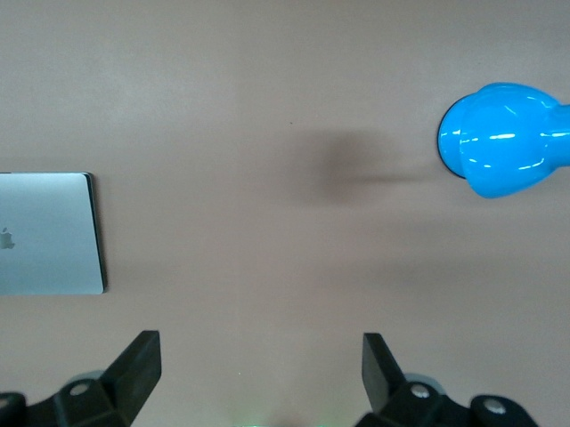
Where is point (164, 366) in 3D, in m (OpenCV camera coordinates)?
(-0.229, 0.282, 0.638)

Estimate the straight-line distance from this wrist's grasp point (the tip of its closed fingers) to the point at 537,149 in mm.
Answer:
295

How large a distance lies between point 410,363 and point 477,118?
1.618 ft

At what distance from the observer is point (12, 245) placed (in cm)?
57.4

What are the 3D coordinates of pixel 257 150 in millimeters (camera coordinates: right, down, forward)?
(-48, -104, 559)

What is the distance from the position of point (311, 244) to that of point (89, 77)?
1.448ft

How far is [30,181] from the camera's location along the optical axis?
553mm

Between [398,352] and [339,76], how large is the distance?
19.79 inches

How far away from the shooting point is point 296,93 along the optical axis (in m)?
0.542

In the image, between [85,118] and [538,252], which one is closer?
[85,118]

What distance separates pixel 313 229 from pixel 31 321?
1.746ft

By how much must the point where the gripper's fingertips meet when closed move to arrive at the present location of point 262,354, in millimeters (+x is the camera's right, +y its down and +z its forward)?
(-35, 199, 473)

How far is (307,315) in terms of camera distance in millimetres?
622

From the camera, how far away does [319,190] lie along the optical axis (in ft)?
1.886

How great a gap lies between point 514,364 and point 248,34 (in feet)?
2.490

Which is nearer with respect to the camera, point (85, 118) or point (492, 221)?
point (85, 118)

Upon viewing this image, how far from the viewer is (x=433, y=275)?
611 mm

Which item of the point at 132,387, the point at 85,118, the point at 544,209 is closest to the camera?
the point at 132,387

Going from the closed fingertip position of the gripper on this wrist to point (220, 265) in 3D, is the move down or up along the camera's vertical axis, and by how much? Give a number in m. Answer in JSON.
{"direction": "down", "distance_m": 0.028}

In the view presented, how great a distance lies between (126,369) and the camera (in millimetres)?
118

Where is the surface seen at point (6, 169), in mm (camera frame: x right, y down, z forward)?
(-457, -74, 556)

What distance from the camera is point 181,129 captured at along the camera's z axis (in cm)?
54.9

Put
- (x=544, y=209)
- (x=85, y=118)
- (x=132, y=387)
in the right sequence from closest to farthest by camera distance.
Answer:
(x=132, y=387)
(x=85, y=118)
(x=544, y=209)

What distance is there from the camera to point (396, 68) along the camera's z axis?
21.12 inches

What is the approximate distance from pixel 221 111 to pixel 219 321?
36.5 cm

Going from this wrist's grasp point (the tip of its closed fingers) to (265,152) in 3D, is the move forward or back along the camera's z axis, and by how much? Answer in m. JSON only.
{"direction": "forward", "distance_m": 0.396}
